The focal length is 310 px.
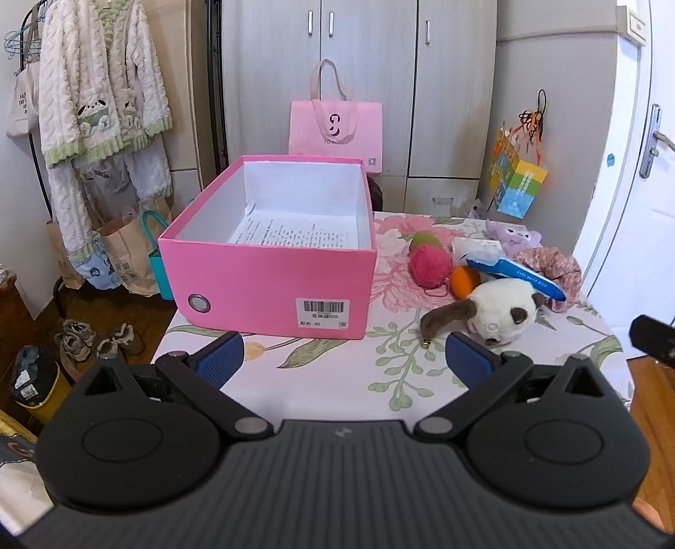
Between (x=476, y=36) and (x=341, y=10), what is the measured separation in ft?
1.751

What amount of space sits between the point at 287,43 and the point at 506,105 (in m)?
0.857

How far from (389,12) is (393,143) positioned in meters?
0.522

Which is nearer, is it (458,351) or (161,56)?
(458,351)

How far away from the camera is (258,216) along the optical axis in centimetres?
53.1

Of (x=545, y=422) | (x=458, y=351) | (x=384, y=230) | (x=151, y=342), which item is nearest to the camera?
(x=545, y=422)

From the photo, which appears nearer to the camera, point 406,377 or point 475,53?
point 406,377

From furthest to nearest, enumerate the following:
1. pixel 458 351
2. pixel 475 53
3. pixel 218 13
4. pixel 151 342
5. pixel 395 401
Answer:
pixel 151 342, pixel 475 53, pixel 218 13, pixel 395 401, pixel 458 351

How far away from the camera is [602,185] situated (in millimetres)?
588

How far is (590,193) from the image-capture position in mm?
617

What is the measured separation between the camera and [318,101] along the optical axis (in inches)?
38.43

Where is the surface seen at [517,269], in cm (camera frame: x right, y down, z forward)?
(19.1, 0.8, 30.3)

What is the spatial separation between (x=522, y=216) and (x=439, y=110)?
0.522 meters

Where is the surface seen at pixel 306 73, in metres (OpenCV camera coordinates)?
(-0.120, -0.661, 0.964)

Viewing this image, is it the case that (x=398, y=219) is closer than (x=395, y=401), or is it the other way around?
(x=395, y=401)

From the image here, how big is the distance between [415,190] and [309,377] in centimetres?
112.5

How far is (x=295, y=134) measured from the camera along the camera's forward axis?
987 millimetres

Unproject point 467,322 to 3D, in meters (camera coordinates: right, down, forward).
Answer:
(0.147, 0.070, 0.341)

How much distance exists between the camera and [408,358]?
0.299 m

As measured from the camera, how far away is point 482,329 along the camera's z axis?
11.59 inches

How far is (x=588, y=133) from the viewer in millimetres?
592

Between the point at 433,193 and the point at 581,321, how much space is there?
1.022 metres

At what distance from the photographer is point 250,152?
1098mm
